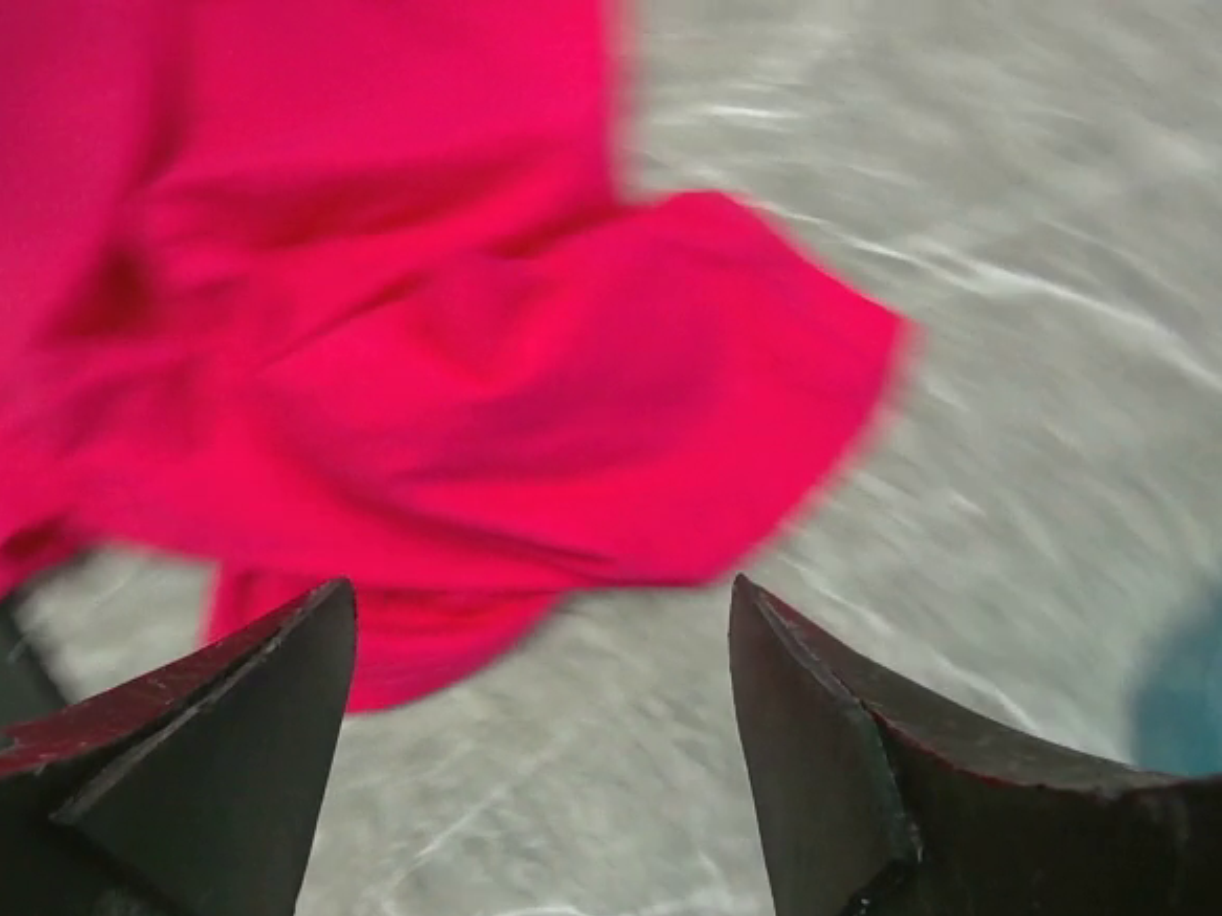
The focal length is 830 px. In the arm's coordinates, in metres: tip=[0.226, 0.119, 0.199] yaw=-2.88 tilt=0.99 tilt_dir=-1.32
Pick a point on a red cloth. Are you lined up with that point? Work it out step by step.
Red cloth: at (288, 292)
Going straight down, the gripper lands at: (550, 595)
Gap right in the image ≈ -0.110 m
Gap up in the image ≈ 0.125 m
Image right, in the arm's axes = (cos(yaw), sin(yaw)) = (cos(-2.88), sin(-2.88)) = (-0.966, -0.259)
Image up, in the arm's axes = (-sin(yaw), cos(yaw)) = (0.259, -0.966)
Move = gap right × image right + gap up × image up = -0.110 × (-0.966, -0.259) + 0.125 × (0.259, -0.966) = (0.139, -0.092) m
Goal = tip + move = (0.226, 0.119) + (0.139, -0.092) = (0.365, 0.027) m
Distance to move = √(0.139² + (-0.092)²) = 0.167 m
Lined up (within 0.02 m)? 0.167 ≥ 0.02, so no
